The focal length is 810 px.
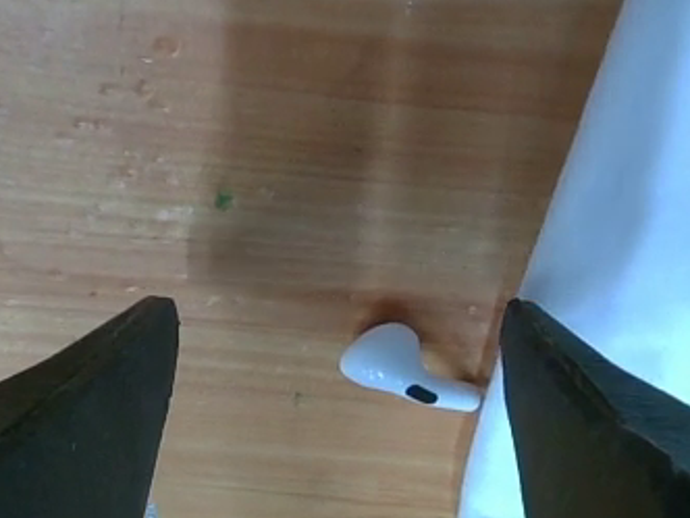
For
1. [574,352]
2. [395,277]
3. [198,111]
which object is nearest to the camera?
[574,352]

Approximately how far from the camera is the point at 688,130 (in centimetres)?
12.6

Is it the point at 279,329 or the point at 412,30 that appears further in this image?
the point at 279,329

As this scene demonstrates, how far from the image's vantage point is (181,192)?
0.15 meters

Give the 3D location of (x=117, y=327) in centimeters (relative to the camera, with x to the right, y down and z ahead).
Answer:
(-3.6, 1.1, 12.9)

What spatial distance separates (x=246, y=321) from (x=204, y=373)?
0.02 m

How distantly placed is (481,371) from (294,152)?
0.216 feet

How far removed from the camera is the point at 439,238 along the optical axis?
0.15 meters

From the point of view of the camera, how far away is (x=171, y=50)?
0.432ft

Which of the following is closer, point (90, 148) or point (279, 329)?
point (90, 148)

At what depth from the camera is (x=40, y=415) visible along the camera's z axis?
0.09 meters

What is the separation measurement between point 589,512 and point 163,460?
129 millimetres

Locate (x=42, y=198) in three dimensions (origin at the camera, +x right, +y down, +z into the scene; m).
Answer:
(-0.056, -0.011, 0.152)

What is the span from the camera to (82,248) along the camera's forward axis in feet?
0.52

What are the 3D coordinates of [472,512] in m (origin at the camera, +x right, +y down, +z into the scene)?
(0.029, 0.058, 0.187)

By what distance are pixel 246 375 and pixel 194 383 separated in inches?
0.47

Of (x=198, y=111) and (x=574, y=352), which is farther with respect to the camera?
(x=198, y=111)

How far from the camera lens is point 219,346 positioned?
6.84 inches

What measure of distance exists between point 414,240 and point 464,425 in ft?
0.18

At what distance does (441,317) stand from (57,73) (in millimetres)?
86

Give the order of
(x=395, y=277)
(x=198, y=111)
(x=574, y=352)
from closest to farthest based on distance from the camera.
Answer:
(x=574, y=352)
(x=198, y=111)
(x=395, y=277)

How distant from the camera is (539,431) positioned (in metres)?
0.12

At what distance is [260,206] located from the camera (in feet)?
0.49
